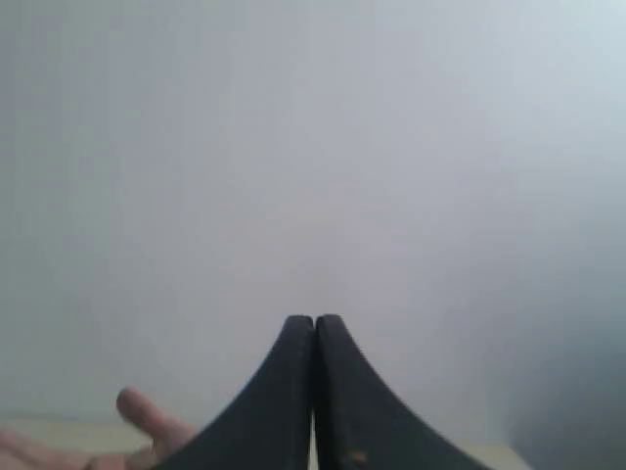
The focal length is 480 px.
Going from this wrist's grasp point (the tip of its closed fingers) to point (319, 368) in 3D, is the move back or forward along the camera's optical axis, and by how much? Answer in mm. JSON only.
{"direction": "back", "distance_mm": 23}

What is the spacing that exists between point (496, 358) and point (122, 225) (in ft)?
1.864

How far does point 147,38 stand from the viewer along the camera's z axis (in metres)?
0.615

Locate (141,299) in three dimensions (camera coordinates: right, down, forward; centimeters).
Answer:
(-23.2, 11.3, 66.2)

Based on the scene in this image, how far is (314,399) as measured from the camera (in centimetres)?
10.3

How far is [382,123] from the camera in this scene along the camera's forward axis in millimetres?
658

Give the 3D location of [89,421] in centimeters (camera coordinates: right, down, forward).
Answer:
(-30.8, 28.4, 67.5)

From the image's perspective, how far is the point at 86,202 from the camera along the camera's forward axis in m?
0.642

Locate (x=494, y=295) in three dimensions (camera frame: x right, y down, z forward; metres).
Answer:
(0.267, 0.115, 0.707)

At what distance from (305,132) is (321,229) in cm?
13.5

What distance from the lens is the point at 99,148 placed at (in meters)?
0.635

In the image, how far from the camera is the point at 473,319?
0.710 m

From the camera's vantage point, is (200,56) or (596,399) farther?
(596,399)

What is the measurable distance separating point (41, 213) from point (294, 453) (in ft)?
2.217

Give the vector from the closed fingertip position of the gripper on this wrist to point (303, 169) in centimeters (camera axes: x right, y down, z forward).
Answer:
(-1.2, -9.7, 54.0)

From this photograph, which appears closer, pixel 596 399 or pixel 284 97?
pixel 284 97

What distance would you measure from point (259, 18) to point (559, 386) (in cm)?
68.6

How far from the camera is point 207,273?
66.6 centimetres

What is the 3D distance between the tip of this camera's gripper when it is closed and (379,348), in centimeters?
60.9

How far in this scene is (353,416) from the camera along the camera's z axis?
7.4 cm

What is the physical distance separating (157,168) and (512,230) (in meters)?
0.501

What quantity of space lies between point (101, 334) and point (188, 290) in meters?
0.131

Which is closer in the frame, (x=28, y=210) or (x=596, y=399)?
(x=28, y=210)

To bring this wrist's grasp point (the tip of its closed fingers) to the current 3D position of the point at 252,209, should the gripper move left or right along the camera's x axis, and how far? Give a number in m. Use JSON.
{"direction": "left", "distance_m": 0.082}

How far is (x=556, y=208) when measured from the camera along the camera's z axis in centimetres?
69.5
